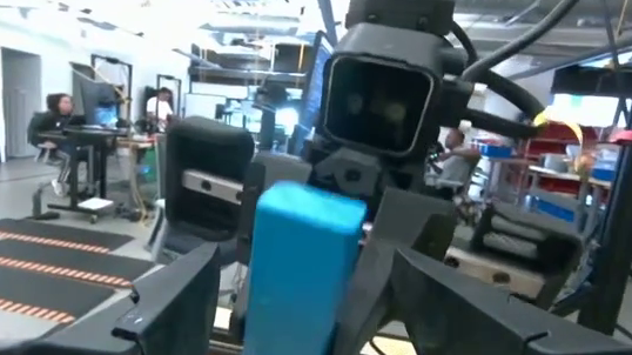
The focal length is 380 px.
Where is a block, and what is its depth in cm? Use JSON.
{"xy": [307, 219], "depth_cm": 8.9}
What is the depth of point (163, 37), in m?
5.116
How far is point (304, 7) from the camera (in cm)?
455.0
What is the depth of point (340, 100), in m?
0.170
